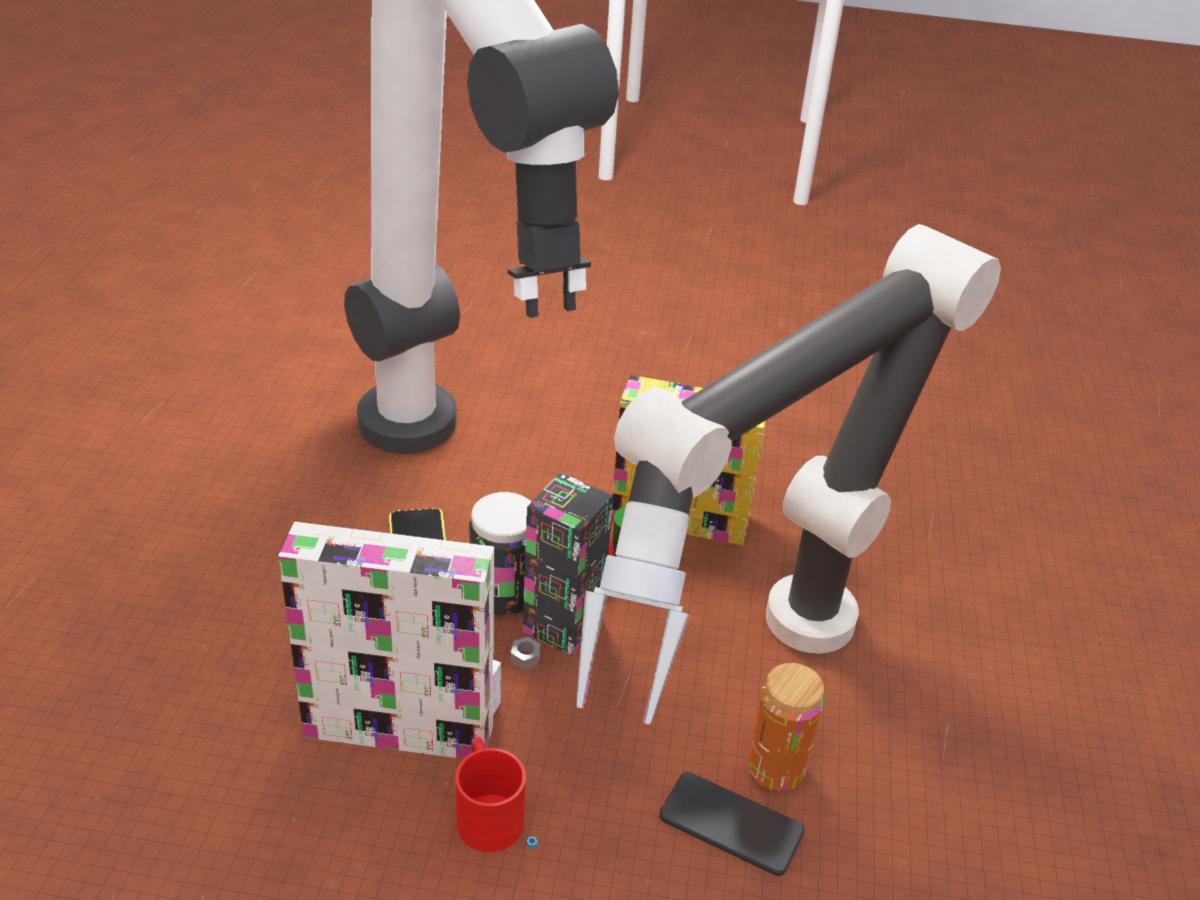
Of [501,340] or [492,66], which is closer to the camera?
[492,66]

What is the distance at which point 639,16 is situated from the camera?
2.640 metres

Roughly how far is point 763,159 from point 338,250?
2.962 feet

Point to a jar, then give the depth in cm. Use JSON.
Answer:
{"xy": [785, 726], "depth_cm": 129.9}

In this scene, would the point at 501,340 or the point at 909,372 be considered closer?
the point at 909,372

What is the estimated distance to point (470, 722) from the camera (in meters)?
1.339

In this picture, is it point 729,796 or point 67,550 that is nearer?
point 729,796

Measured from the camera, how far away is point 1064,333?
2125 millimetres

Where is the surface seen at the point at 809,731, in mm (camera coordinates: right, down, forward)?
(216, 290, 1310)

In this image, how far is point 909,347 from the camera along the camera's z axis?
1348 millimetres

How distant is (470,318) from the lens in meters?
2.057

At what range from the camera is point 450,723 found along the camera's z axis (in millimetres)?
1344

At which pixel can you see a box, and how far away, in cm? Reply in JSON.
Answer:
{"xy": [564, 558], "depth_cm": 141.7}

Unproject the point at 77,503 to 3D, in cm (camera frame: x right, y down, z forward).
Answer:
(-68.4, 7.0, 166.1)

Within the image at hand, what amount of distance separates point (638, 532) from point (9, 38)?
2.287 meters

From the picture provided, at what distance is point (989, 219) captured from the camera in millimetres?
2427

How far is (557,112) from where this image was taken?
1.271 m

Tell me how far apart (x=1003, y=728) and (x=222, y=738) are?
87.8 centimetres

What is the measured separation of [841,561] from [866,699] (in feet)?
0.543
